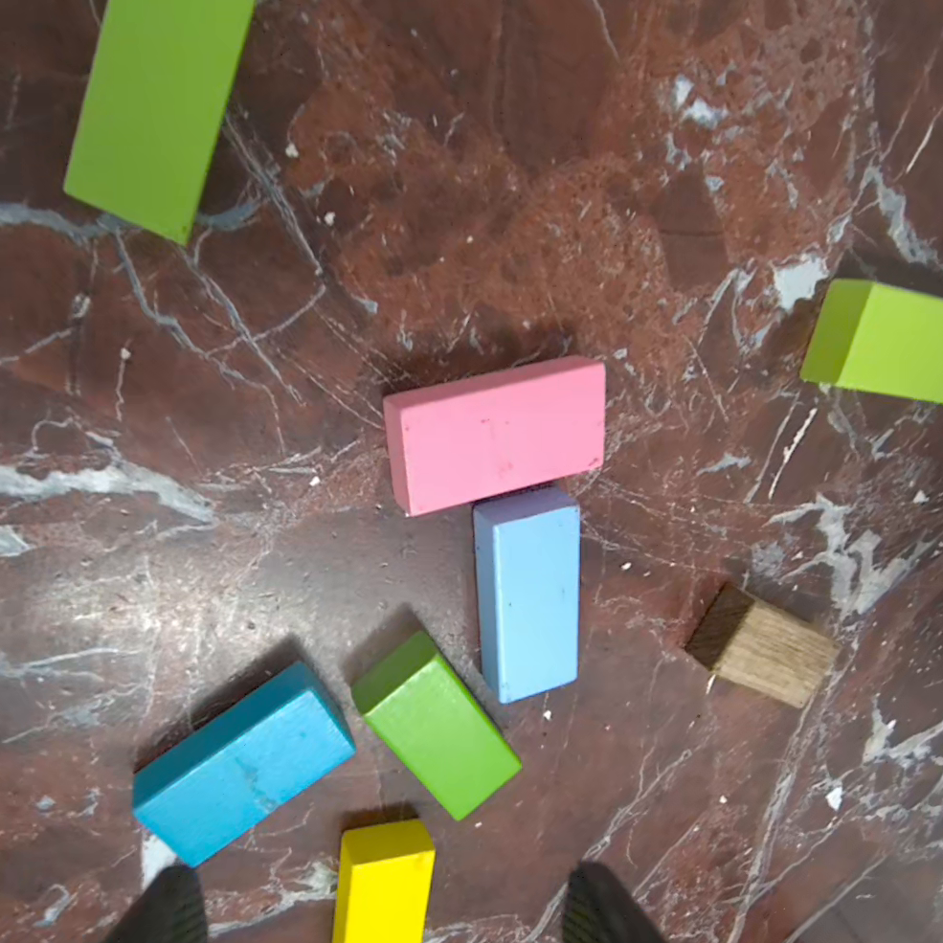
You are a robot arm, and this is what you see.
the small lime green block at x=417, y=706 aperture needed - 2.9 cm.
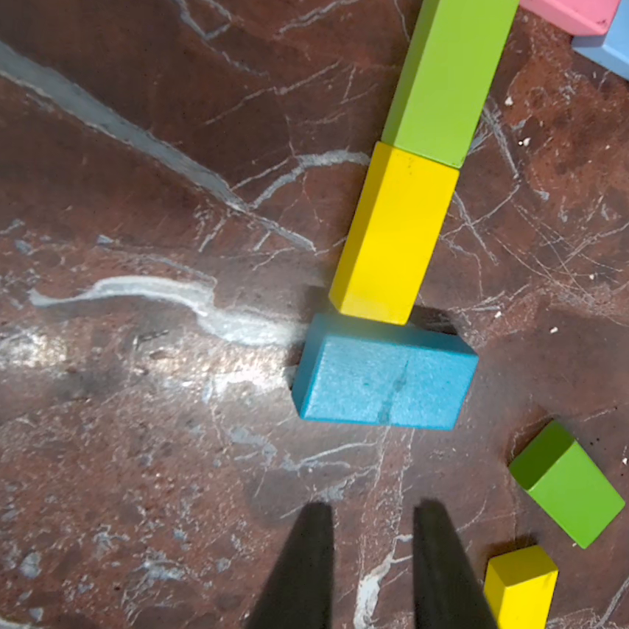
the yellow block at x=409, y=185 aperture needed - 2.7 cm.
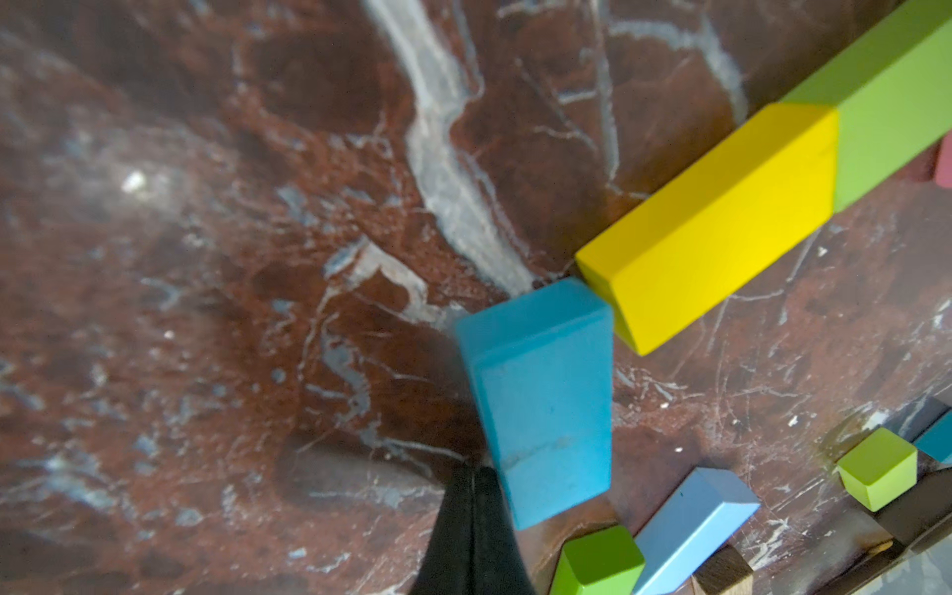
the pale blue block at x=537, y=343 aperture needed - 3.0 cm.
